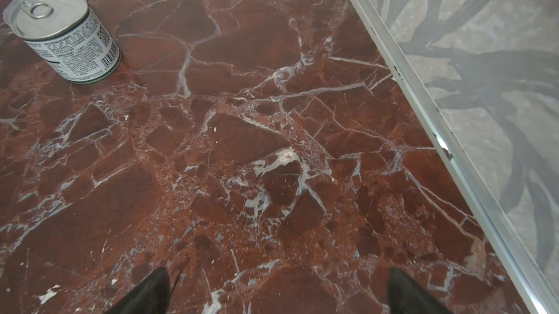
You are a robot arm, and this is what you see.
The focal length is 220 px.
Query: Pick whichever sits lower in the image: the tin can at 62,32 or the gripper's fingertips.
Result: the gripper's fingertips
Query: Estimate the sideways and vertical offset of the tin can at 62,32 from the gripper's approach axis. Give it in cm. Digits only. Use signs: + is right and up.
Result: [-21.4, 9.0]
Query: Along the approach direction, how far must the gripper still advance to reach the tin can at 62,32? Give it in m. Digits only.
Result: 0.177
